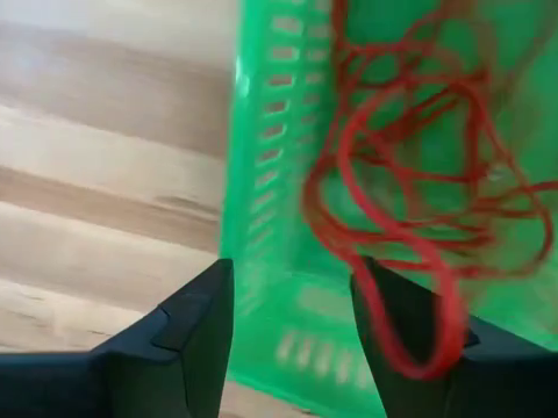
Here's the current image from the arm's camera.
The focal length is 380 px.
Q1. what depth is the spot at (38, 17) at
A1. 0.132 m.

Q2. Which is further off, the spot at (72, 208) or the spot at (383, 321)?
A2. The spot at (72, 208).

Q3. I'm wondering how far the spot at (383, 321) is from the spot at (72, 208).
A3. 0.141 m.

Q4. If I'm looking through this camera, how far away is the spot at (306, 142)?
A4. 0.142 m.

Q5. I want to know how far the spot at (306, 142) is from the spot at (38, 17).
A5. 0.107 m.

